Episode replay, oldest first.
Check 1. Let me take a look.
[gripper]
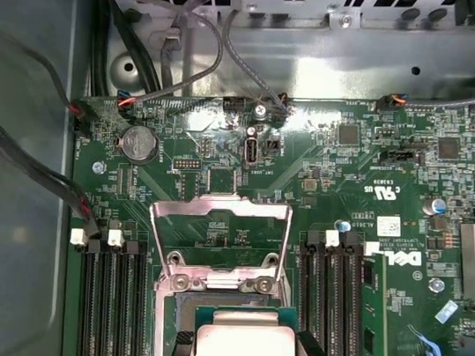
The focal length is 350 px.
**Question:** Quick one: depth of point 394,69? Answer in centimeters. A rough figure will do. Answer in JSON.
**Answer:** {"result_cm": 23}

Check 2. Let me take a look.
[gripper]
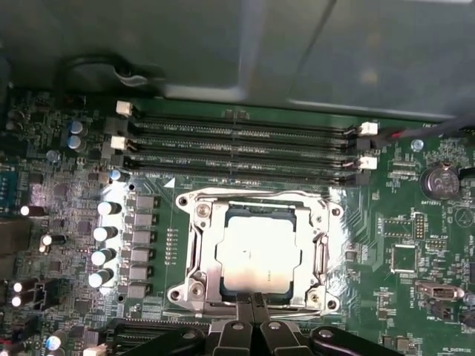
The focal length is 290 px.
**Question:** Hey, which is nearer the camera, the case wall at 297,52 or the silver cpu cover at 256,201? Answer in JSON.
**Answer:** {"result": "case wall"}

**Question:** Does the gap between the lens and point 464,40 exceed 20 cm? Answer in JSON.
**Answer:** {"result": false}

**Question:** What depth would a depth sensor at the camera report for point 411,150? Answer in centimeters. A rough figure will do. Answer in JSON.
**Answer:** {"result_cm": 19}

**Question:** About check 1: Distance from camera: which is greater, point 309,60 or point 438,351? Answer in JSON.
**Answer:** {"result": "point 309,60"}

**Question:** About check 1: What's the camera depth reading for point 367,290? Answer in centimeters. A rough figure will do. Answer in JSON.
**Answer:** {"result_cm": 18}

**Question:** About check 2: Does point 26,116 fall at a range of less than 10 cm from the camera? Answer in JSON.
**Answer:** {"result": false}

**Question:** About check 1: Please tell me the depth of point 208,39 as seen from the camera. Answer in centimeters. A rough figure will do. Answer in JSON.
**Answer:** {"result_cm": 23}

